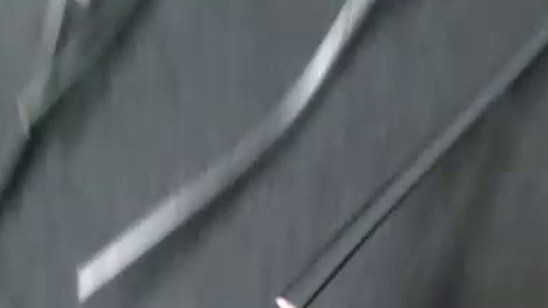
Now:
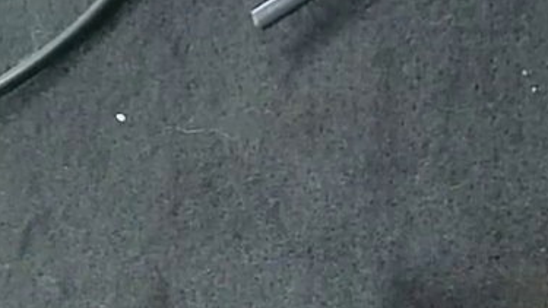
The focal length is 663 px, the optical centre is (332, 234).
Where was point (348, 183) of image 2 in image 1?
out of view
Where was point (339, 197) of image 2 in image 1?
out of view
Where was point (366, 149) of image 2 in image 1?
out of view
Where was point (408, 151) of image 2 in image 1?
out of view
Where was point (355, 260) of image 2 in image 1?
out of view
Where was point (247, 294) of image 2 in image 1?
out of view
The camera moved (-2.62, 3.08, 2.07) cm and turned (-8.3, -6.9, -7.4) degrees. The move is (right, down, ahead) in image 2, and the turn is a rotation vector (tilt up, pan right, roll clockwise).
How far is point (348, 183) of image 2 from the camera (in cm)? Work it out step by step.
In image 1: out of view, so can't triangulate
Depth ≈ 14.7 cm
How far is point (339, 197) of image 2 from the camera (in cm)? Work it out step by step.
In image 1: out of view, so can't triangulate
Depth ≈ 14.8 cm
